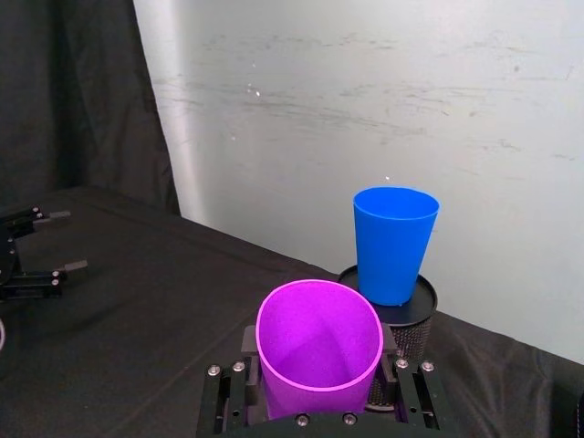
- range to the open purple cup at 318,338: 0.173 m
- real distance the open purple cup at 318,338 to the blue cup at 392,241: 0.110 m
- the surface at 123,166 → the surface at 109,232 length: 0.355 m
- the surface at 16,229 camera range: 0.362 m
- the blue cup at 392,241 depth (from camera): 0.255 m
